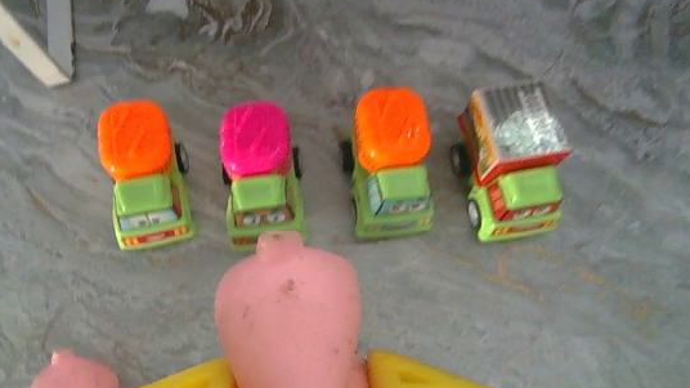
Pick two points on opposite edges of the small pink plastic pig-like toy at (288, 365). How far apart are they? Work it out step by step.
True span ≈ 2.2 cm
Edge pixels: (232, 369), (364, 362)
Span in the image = √((364 − 232)² + (369 − 362)²) = 132 px
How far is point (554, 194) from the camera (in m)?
0.171
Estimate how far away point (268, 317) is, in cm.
7.7
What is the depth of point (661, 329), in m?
0.180
